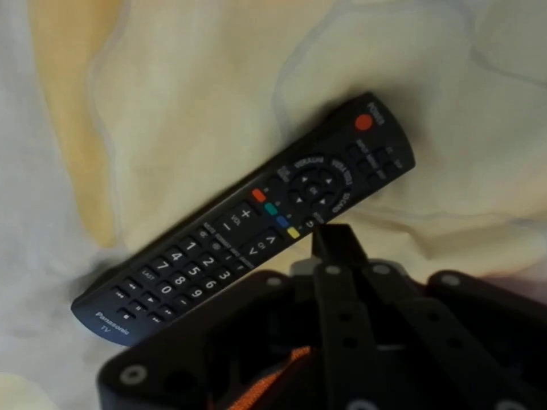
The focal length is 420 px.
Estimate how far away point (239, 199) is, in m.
0.215
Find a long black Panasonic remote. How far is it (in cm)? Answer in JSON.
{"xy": [352, 155], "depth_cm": 20.5}
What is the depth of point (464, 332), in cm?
9.2
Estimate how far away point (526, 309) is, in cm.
10.6
